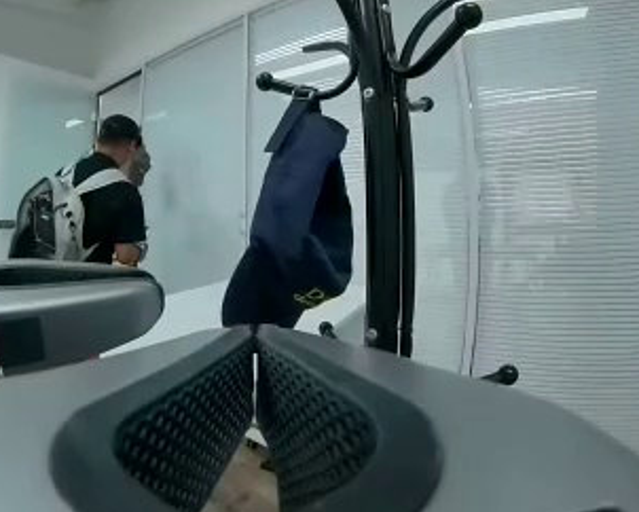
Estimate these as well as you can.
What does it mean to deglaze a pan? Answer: Loosening browned bits with liquid
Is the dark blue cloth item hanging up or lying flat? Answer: Hanging up
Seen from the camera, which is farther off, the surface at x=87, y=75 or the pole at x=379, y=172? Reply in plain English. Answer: I think the surface at x=87, y=75.
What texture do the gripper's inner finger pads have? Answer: A mesh-like grid of small holes
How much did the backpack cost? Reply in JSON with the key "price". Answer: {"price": "can't tell from the photo"}
